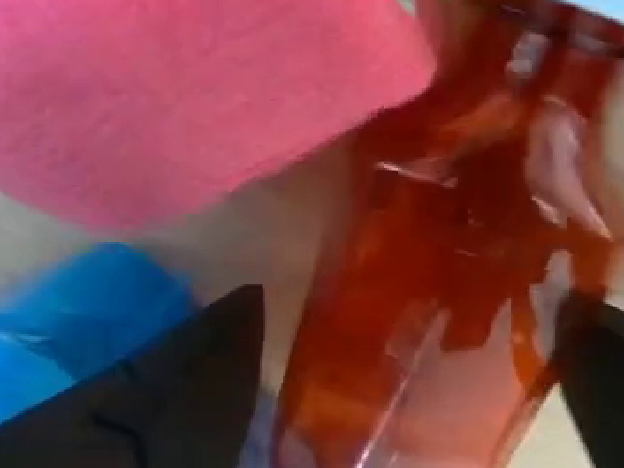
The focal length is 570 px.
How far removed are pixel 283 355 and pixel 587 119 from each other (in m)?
0.082

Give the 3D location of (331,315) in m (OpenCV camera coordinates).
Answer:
(0.003, 0.013, 0.091)

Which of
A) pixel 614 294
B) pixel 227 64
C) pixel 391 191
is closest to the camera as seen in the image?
pixel 227 64

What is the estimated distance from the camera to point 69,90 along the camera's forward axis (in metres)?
0.065

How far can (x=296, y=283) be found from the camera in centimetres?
12.1

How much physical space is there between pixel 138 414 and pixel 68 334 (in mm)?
49

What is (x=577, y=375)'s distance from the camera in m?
0.092

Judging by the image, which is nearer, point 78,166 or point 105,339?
point 78,166

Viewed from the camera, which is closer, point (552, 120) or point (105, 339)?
point (552, 120)

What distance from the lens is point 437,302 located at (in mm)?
85

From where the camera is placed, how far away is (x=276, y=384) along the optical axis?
0.133 m

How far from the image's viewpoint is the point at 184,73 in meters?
0.062

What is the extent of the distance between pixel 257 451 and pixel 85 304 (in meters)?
0.052

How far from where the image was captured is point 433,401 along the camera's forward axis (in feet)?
0.298

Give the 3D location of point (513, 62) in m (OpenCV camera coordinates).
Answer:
(0.027, -0.023, 0.074)

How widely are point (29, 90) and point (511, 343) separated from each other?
0.073m

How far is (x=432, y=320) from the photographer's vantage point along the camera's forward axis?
86 mm

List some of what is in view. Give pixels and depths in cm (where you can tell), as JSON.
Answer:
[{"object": "pink roll", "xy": [138, 62], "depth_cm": 6.2}, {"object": "red see-through bottle", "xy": [456, 292]}]
